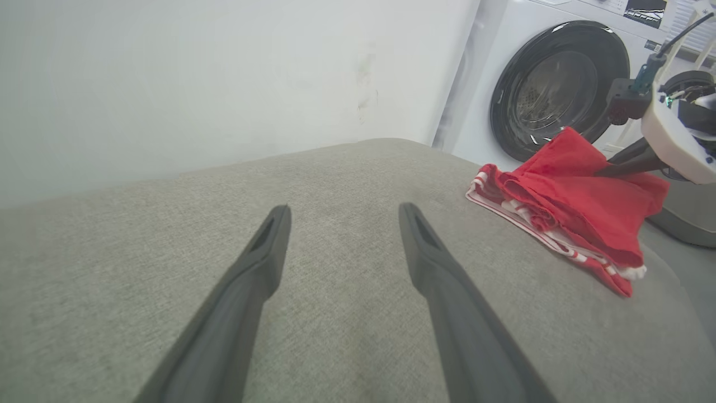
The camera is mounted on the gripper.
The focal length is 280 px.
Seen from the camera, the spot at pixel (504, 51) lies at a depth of 73.7cm.
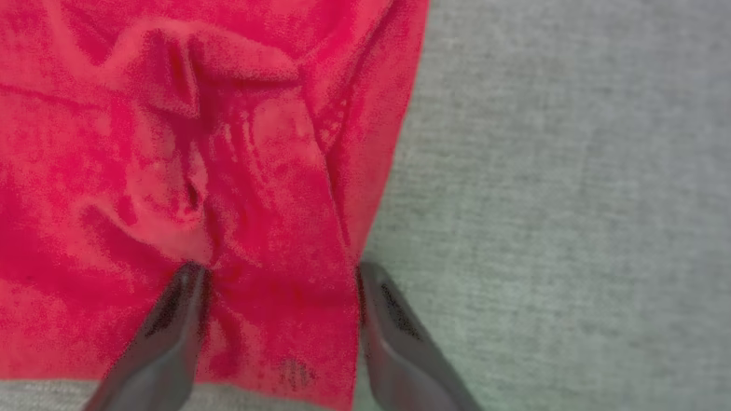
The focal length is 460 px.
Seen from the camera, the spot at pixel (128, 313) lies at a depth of 8.5cm.
